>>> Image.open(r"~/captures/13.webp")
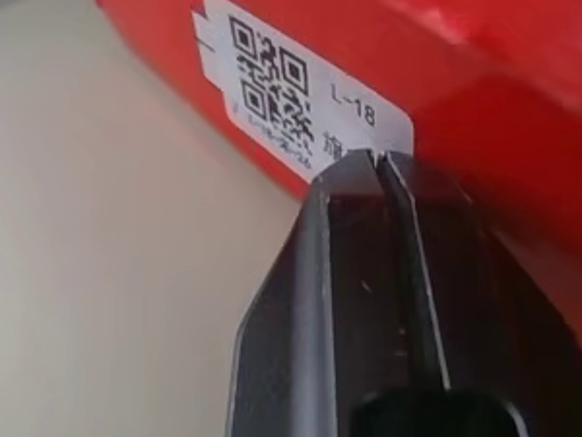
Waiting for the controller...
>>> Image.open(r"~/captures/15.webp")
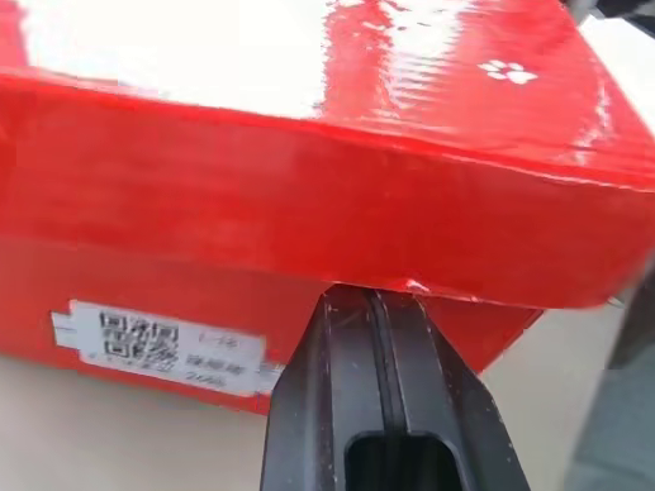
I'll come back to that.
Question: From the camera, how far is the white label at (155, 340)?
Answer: 11.3 cm

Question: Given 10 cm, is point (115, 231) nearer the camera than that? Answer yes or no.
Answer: yes

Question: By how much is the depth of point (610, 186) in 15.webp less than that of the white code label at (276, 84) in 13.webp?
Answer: 4.3 cm

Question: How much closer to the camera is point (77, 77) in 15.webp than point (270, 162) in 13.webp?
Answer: 6.6 cm

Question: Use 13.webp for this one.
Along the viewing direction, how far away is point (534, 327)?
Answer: 6.8 cm

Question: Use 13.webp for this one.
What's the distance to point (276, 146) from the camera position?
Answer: 12.7 cm

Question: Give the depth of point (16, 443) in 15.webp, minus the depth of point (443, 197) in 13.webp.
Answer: 4.7 cm

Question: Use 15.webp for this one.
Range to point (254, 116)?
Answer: 6.7 cm

